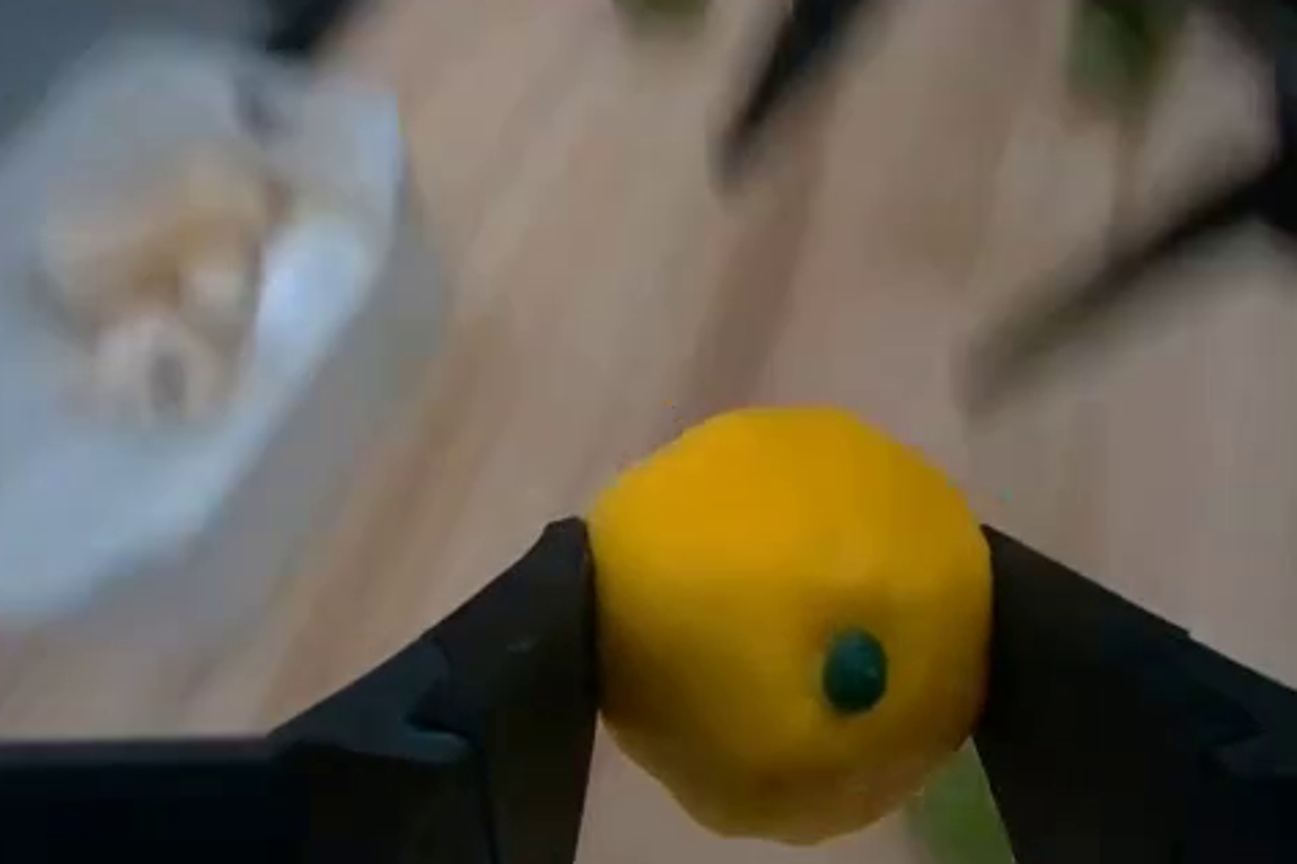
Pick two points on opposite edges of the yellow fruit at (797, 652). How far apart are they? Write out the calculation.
Actual size ≈ 4.5 cm
Edge pixels: (777, 410), (813, 839)
Apparent size = √((813 − 777)² + (839 − 410)²) = 431 px
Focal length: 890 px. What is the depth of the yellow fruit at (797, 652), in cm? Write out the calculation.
Distance from the camera = focal length × actual size / apparent size = 890 × 4.5 / 431 = 9.3 cm
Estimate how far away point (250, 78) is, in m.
0.320
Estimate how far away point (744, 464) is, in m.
0.094
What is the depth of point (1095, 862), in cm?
7.3
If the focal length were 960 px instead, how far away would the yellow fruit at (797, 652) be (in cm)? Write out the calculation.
Distance from the camera = focal length × actual size / apparent size = 960 × 4.5 / 431 = 10.0 cm
